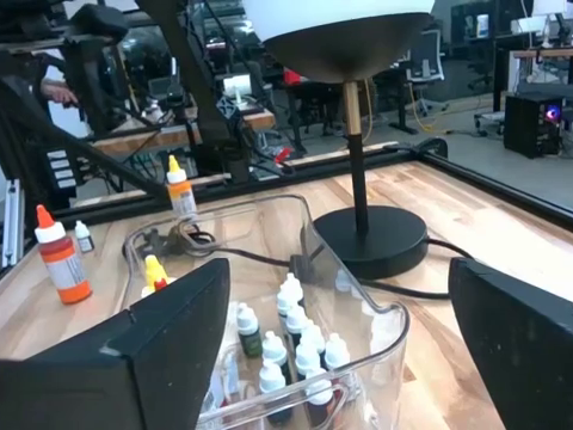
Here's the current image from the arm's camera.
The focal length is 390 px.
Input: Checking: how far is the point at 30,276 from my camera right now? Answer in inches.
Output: approx. 22.5 in
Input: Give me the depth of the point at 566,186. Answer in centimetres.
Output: approx. 251.7 cm
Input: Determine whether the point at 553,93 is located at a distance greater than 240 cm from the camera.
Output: yes
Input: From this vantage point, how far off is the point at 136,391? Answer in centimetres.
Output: approx. 6.1 cm
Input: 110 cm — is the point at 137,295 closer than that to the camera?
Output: yes
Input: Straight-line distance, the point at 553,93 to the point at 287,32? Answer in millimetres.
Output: approx. 3576 mm
